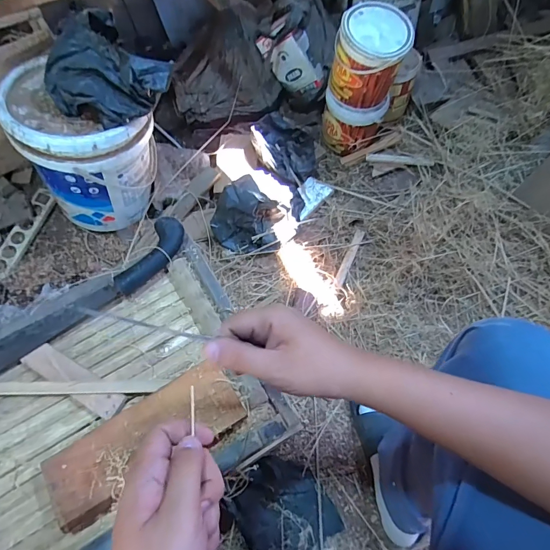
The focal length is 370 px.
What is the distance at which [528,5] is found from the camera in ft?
4.397

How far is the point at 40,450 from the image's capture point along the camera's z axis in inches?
18.15

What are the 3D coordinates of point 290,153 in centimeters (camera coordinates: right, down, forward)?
(4.6, -35.7, 108.9)

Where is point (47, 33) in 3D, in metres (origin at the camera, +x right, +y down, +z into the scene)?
(-0.513, -0.546, 0.834)

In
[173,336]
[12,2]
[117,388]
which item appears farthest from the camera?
[12,2]

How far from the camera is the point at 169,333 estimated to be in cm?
54.0

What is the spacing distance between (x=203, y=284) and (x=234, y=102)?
0.849 m

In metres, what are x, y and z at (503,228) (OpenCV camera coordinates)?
(0.579, -0.117, 0.941)

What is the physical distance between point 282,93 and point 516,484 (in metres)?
1.243

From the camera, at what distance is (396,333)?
0.900m

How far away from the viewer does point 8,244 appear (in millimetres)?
1004

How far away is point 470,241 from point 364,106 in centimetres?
46.9

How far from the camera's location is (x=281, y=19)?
1.117 meters

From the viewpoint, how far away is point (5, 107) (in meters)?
0.763

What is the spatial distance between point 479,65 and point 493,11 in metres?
0.276

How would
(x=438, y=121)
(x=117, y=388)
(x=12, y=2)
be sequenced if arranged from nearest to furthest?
(x=117, y=388)
(x=12, y=2)
(x=438, y=121)

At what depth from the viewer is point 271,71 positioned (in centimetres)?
122.1

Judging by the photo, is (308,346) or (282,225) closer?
(308,346)

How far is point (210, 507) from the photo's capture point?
271 mm

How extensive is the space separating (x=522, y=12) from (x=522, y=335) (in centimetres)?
155.5

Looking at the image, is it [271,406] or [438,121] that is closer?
[271,406]

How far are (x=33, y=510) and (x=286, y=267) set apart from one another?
0.712 metres

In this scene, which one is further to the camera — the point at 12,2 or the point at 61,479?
the point at 12,2
